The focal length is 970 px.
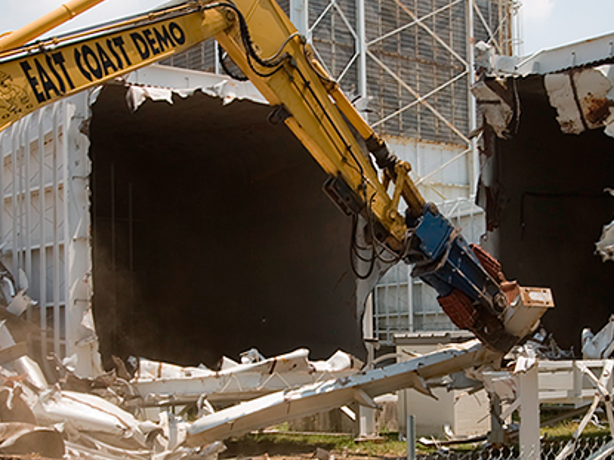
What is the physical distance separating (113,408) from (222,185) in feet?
24.7

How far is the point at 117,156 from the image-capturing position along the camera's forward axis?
57.3 ft

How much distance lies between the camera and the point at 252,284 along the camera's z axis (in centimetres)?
1827

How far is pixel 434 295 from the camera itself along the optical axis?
20434 mm

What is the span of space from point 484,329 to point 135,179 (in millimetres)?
9328

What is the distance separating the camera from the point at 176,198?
18422mm

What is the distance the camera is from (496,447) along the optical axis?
1213cm

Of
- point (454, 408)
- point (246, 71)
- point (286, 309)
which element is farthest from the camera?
point (286, 309)

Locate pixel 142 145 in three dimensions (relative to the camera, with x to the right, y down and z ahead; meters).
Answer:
(-2.99, -1.53, 17.63)

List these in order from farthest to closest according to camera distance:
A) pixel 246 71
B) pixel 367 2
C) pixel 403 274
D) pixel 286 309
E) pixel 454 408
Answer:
1. pixel 367 2
2. pixel 403 274
3. pixel 286 309
4. pixel 454 408
5. pixel 246 71

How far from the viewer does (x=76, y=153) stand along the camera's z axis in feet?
44.4

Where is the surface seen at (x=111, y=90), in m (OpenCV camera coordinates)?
(-2.84, -2.02, 14.08)

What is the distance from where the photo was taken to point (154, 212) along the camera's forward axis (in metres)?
18.0

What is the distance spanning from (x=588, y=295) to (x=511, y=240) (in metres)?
2.00

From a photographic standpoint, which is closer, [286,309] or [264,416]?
[264,416]

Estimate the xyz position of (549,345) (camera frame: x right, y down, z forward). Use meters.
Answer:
(3.52, 1.68, 14.02)

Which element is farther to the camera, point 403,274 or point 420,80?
point 420,80

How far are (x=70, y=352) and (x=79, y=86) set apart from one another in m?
6.32

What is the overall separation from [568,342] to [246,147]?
6.89m

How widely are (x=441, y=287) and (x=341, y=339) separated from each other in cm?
655

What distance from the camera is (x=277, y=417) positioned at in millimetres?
10791

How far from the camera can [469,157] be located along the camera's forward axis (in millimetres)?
37540

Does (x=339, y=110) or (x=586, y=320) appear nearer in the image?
(x=339, y=110)
